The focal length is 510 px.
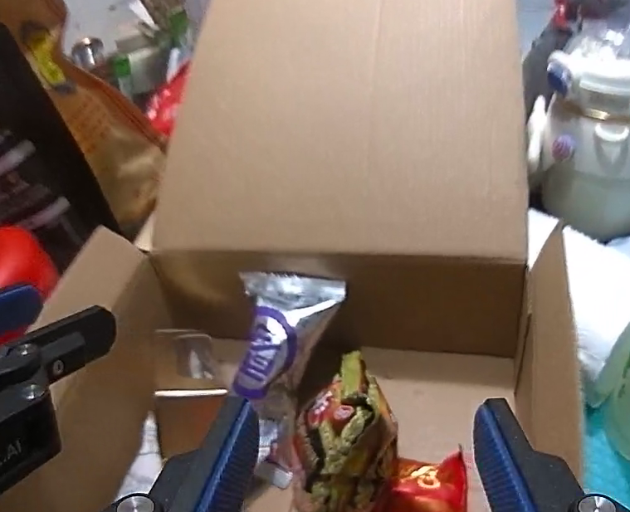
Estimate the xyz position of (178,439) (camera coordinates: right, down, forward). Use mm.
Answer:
(-70, 91, 239)

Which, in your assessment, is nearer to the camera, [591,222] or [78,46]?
[591,222]

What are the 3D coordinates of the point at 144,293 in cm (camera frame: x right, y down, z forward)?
(-11.1, 2.4, 32.0)

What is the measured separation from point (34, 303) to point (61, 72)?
0.18 metres

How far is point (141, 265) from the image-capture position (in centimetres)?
31.7

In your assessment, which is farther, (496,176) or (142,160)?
(142,160)

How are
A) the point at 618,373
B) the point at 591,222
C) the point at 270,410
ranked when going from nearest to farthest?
1. the point at 618,373
2. the point at 270,410
3. the point at 591,222

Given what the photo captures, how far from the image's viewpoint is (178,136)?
33.7 cm

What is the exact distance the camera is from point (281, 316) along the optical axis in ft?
0.94

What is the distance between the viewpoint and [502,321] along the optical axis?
0.28 metres

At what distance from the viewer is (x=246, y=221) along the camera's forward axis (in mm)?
304

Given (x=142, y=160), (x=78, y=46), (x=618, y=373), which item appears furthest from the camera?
(x=78, y=46)

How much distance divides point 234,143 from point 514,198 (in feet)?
0.57

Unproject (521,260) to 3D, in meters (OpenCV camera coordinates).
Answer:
(0.106, 0.002, 0.249)

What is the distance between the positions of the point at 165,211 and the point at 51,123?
0.10m

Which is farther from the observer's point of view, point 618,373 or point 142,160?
point 142,160

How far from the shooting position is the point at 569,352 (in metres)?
0.17

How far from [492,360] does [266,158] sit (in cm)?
19.0

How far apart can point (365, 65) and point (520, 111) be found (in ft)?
0.33

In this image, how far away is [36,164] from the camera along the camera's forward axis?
306mm

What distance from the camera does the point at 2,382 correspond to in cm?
11.8

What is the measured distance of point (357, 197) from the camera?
0.933 ft

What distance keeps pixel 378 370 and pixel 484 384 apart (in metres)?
0.07
